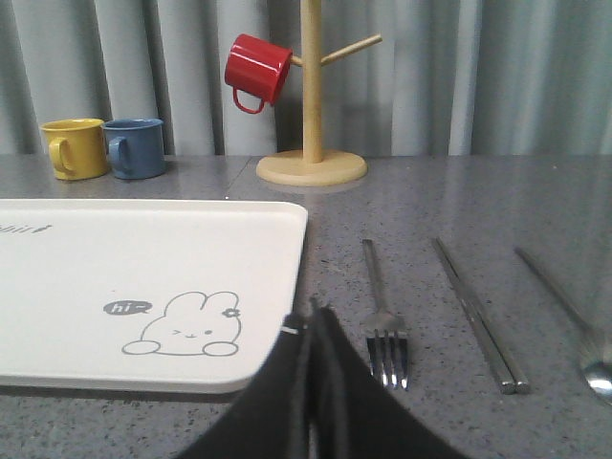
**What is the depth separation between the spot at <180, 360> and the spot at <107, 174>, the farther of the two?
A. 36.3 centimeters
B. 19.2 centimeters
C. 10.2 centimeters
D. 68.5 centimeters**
A

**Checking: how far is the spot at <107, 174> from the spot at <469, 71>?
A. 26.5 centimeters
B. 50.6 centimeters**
B

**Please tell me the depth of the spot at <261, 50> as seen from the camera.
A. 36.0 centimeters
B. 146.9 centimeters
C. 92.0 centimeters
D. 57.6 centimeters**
D

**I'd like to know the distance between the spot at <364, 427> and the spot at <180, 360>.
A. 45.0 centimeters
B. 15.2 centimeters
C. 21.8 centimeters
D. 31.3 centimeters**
C

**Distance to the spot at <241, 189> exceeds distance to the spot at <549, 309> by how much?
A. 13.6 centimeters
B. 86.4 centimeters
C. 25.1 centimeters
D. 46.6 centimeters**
C

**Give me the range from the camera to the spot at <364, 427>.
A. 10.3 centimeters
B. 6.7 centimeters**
B

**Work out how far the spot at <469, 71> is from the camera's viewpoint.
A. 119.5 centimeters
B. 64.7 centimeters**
B

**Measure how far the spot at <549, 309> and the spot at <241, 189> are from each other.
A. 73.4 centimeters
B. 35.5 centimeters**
B

